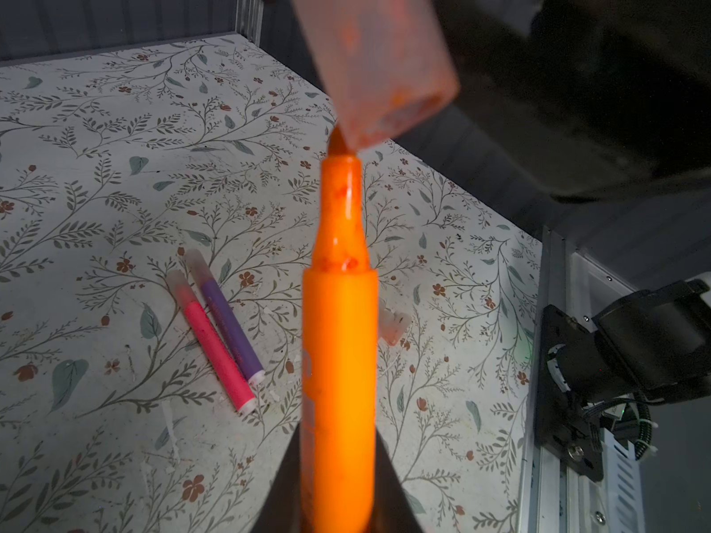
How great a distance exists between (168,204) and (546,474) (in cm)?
45.9

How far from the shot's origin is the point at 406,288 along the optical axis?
14.63 inches

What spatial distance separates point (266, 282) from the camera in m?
0.302

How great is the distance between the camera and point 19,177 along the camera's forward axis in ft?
0.852

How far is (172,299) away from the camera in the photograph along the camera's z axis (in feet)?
0.837

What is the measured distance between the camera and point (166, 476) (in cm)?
19.0

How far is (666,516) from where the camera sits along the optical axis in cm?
33.1

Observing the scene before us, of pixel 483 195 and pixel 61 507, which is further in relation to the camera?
pixel 483 195

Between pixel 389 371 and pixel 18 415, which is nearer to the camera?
pixel 18 415

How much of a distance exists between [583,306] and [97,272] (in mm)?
627

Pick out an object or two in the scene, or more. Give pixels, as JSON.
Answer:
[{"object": "glossy plastic orange pen", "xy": [340, 369]}, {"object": "cloudy translucent plastic cap", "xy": [382, 69]}]

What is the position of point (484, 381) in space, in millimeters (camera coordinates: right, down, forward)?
(138, 117, 338)

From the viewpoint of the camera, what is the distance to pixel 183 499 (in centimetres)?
18.8

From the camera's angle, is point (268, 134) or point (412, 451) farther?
point (268, 134)

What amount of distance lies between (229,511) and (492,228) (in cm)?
50.1

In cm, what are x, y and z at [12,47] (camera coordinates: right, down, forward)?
(-44.3, -26.4, 35.2)

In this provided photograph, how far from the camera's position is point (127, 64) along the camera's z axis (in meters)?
0.410

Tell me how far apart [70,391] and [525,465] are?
388mm
